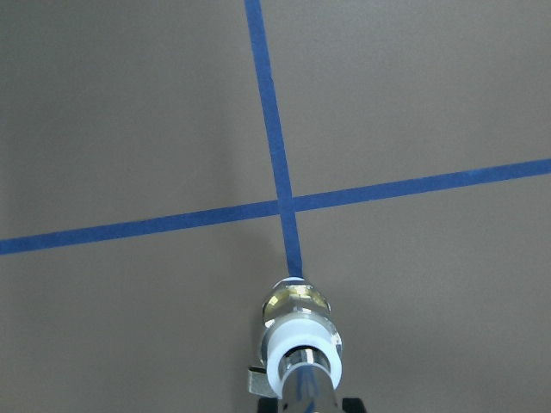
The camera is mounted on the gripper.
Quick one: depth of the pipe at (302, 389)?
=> Approximately 15.7cm.
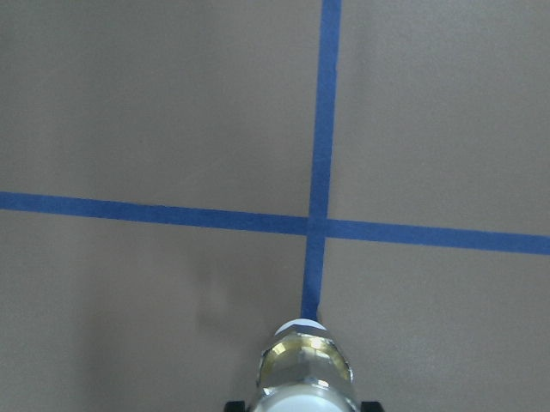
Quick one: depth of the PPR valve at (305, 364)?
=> Approximately 16.3cm.
